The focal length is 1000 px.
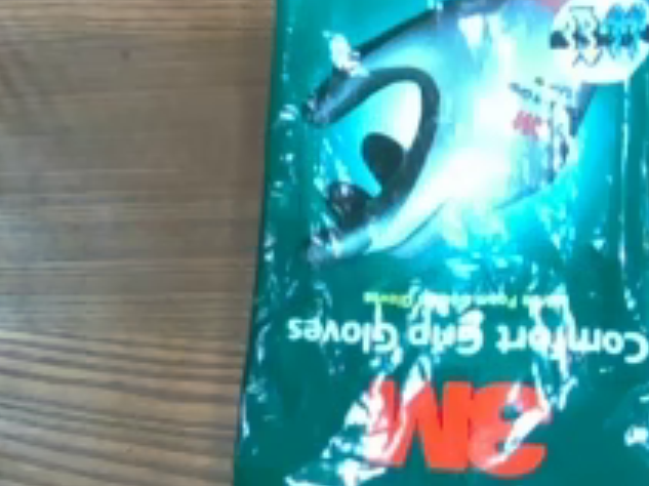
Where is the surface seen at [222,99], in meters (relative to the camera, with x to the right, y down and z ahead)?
(-0.040, -0.055, 0.392)

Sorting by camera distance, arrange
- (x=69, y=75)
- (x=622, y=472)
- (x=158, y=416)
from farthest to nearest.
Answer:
(x=69, y=75), (x=158, y=416), (x=622, y=472)

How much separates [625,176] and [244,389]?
0.470 feet

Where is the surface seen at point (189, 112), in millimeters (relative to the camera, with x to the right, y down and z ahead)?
(-53, -50, 391)

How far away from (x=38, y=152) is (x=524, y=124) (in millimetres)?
179

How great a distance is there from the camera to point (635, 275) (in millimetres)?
356

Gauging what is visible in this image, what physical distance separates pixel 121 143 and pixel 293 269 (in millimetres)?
87

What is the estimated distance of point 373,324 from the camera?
0.355 meters

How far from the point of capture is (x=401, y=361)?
13.85 inches

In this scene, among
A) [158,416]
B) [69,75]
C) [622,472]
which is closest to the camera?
[622,472]

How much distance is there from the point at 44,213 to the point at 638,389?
219 millimetres

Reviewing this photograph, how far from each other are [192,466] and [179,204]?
0.325 feet

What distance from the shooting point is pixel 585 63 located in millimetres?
370

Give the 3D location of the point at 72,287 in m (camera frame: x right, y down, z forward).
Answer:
(-0.097, 0.016, 0.377)

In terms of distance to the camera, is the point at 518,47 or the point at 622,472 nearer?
the point at 622,472

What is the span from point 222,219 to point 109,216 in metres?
0.044

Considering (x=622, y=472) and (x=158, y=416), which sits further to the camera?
(x=158, y=416)

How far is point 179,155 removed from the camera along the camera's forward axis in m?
0.388

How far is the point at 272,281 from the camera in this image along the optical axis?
1.191 ft

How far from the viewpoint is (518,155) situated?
1.198 feet

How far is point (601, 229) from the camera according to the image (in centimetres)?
35.8

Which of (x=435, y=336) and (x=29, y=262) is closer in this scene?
(x=435, y=336)

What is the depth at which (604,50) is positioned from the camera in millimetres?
370
